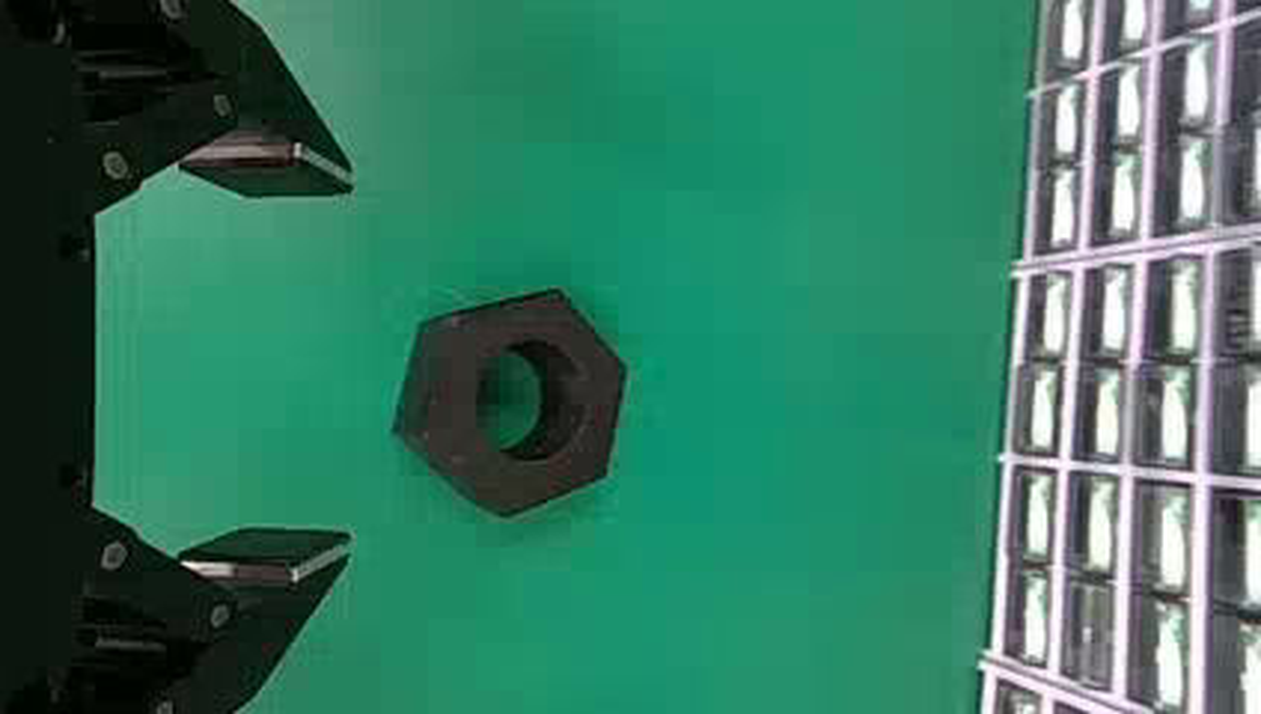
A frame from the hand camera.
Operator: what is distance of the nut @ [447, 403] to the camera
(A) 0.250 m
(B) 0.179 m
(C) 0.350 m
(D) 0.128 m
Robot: (A)
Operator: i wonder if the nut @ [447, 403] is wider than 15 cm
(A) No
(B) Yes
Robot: (A)
